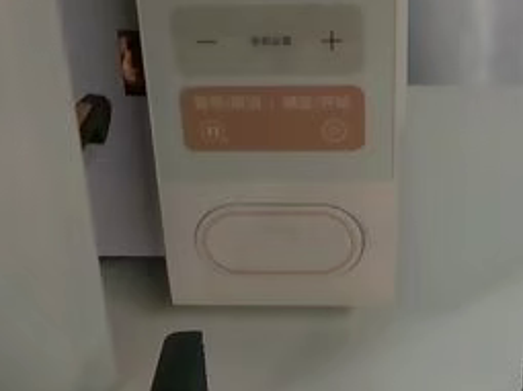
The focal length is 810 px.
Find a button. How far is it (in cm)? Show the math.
Location: (243, 238)
Edges: (195, 238), (361, 238)
Size in the image = 361 - 195 = 166 px
Physical size ~ 5.7 cm
Depth = focal length * physical size / size in the image = 810 * 5.7 / 166 = 27.8 cm
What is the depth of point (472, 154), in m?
0.42
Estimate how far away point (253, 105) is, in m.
0.26
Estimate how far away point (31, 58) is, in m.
0.17
